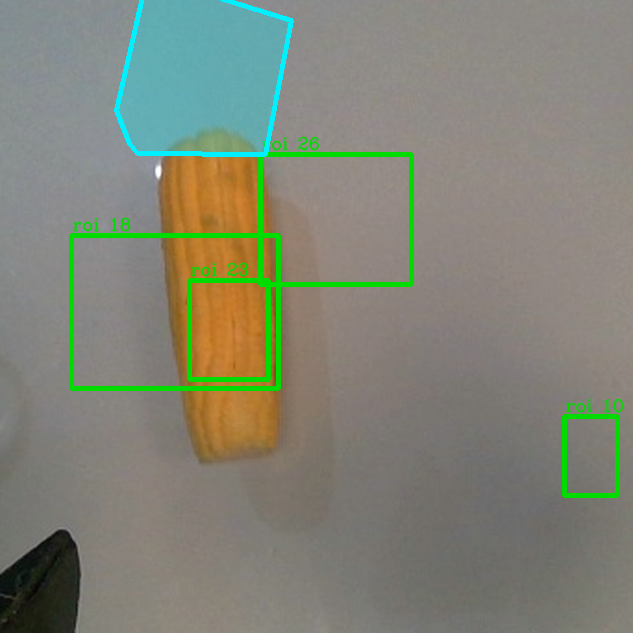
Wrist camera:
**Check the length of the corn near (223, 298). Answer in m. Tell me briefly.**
Measured along its longest side, the corn near (223, 298) is about 0.147 m.

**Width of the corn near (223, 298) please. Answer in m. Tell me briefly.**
For the corn near (223, 298), the width is 0.047 m.

